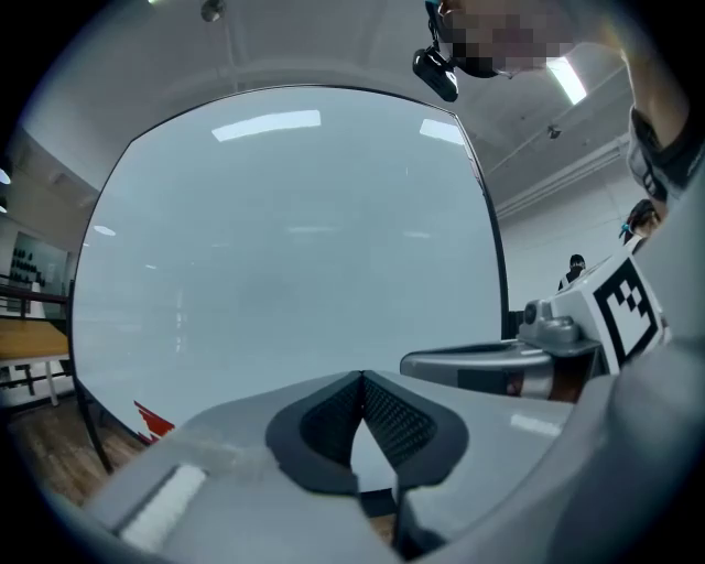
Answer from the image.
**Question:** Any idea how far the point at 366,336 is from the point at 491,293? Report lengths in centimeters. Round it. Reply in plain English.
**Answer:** Straight-line distance, the point at 366,336 to the point at 491,293: 23 centimeters.

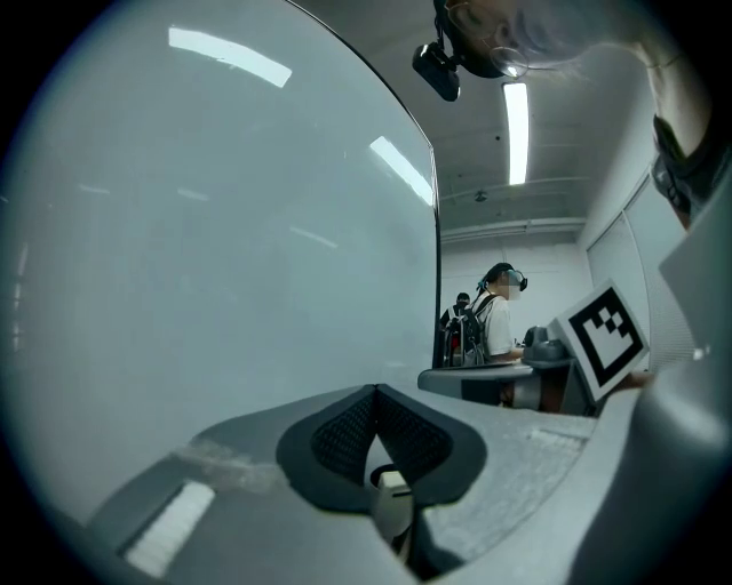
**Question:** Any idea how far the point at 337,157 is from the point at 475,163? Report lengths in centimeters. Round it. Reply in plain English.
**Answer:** Straight-line distance, the point at 337,157 to the point at 475,163: 285 centimeters.

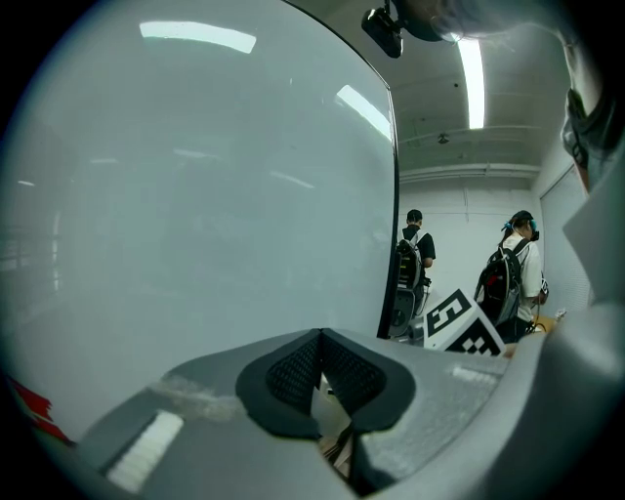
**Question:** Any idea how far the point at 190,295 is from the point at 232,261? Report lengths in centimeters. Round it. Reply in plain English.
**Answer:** Straight-line distance, the point at 190,295 to the point at 232,261: 5 centimeters.

